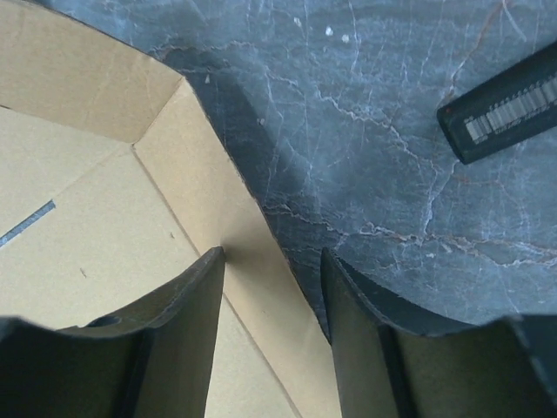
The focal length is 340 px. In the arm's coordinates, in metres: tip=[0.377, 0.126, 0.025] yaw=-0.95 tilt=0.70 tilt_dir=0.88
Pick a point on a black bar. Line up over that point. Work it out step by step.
Black bar: pixel (509, 105)
Spot straight below the gripper: (272, 257)
Gap right in the image ≈ 0.085 m
Gap up in the image ≈ 0.061 m
Image right, in the arm's axes = (cos(yaw), sin(yaw)) = (cos(-0.95), sin(-0.95)) = (0.582, -0.813)
Image up, in the arm's axes = (-sin(yaw), cos(yaw)) = (0.813, 0.582)
Move = gap right × image right + gap up × image up = 0.085 × (0.582, -0.813) + 0.061 × (0.813, 0.582) = (0.099, -0.034) m
Target = tip + move = (0.377, 0.126) + (0.099, -0.034) = (0.476, 0.092) m
Length of the move = √(0.099² + (-0.034)²) = 0.105 m
Lined up before moving (within 0.02 m)? 0.105 ≥ 0.02, so no
